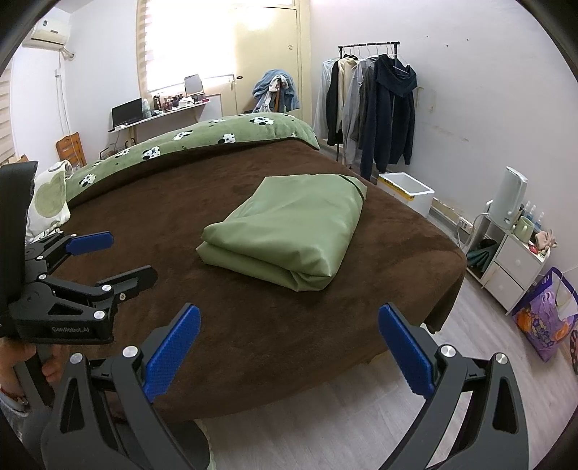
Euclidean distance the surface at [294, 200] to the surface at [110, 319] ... 40.4 centimetres
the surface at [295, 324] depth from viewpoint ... 30.1 centimetres
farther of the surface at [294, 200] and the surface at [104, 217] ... the surface at [104, 217]
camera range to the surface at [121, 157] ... 81.9 centimetres
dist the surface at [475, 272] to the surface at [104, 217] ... 168.8 centimetres
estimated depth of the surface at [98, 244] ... 17.2 centimetres
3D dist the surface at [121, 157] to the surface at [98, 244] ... 99.6 centimetres
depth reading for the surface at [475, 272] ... 83.2 centimetres
